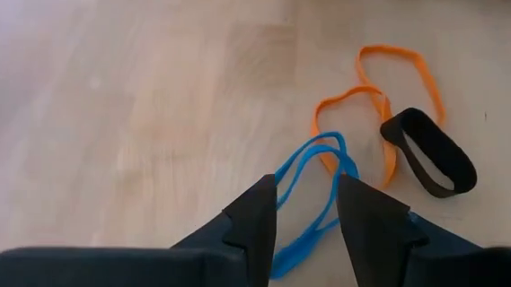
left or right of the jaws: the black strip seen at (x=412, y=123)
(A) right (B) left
A
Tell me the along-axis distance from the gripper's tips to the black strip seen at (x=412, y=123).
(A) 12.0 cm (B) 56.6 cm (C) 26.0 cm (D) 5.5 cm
D
